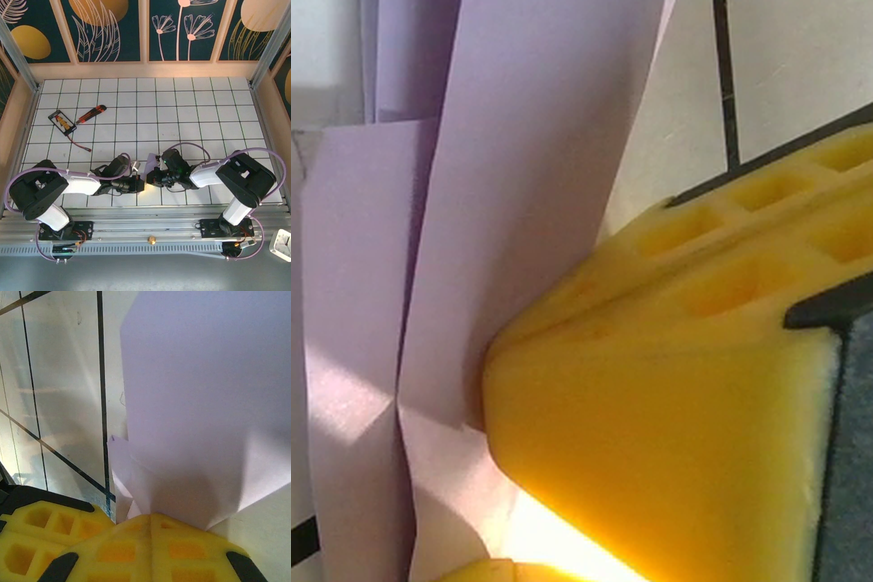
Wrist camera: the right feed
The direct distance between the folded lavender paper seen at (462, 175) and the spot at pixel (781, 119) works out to 7.8 cm.
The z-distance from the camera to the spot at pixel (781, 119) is 13.6 cm.
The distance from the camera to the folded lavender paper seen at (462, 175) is 7.8 cm.
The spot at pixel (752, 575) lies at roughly 6.6 cm from the camera.
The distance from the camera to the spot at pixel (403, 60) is 7.4 cm.
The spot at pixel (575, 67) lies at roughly 8.8 cm from the camera.
